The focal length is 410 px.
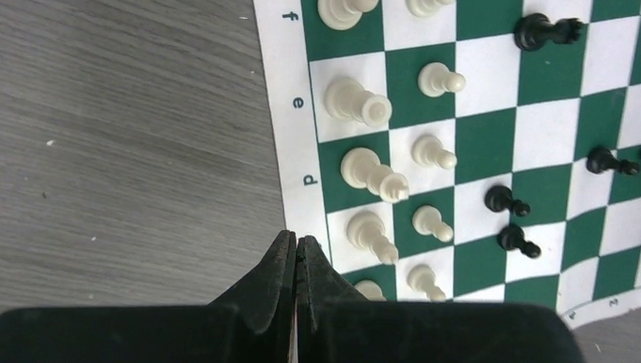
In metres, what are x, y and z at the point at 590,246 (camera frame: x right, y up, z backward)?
(0.177, -0.043, -0.272)

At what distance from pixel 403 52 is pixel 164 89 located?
0.110 meters

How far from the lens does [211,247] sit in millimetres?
197

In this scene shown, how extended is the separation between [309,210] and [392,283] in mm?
70

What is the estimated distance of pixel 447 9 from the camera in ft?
0.641

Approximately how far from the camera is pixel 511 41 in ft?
0.689

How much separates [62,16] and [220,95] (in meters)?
0.066

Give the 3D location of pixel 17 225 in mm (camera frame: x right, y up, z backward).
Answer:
(-132, -19, -168)

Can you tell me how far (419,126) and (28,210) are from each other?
0.606ft

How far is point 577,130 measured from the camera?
0.239 meters

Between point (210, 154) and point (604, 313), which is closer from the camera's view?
point (210, 154)

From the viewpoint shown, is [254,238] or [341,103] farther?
[254,238]

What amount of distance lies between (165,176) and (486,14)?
170 mm

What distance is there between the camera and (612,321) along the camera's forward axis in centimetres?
30.5

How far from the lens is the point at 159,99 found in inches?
6.71

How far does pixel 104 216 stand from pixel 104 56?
69 millimetres

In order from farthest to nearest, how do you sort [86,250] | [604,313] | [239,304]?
[604,313]
[86,250]
[239,304]

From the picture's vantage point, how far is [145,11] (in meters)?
0.159

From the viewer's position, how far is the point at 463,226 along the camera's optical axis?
0.237m

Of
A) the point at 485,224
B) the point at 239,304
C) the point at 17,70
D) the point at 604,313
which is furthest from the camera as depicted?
the point at 604,313

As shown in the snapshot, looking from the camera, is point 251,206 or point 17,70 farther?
point 251,206

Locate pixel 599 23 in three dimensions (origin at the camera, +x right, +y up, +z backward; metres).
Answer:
(0.146, 0.083, -0.222)

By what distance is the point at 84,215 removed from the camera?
0.575ft
